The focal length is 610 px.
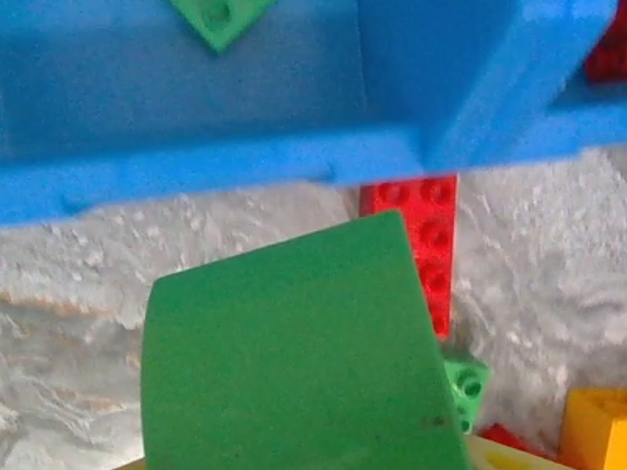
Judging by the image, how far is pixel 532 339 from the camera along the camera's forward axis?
261mm

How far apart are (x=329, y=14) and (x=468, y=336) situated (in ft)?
0.458

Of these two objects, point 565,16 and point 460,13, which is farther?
point 460,13

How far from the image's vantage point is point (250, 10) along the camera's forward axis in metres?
0.196

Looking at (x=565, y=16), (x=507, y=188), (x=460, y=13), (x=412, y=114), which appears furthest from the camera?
(x=507, y=188)

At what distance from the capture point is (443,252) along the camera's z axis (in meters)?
0.226

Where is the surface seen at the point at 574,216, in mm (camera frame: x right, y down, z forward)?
(110, -8, 254)

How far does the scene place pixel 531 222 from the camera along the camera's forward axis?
9.89 inches

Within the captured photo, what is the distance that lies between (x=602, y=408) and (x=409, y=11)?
0.600 ft

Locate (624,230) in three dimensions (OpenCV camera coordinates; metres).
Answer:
(0.134, -0.002, 0.260)

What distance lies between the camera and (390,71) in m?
0.195

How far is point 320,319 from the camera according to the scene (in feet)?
0.217

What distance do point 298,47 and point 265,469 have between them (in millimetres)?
182

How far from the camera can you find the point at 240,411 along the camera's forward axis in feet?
0.206

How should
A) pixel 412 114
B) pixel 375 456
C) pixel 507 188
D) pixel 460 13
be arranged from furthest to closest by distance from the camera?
pixel 507 188, pixel 412 114, pixel 460 13, pixel 375 456

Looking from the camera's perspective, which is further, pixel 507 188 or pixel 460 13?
pixel 507 188

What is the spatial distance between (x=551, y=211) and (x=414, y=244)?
7.0 cm

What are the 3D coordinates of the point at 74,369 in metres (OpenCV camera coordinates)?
(-0.089, 0.050, 0.227)

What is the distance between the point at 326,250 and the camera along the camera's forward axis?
73mm

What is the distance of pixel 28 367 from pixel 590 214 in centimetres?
23.1

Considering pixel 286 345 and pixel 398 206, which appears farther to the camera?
pixel 398 206

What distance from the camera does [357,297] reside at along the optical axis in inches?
2.64
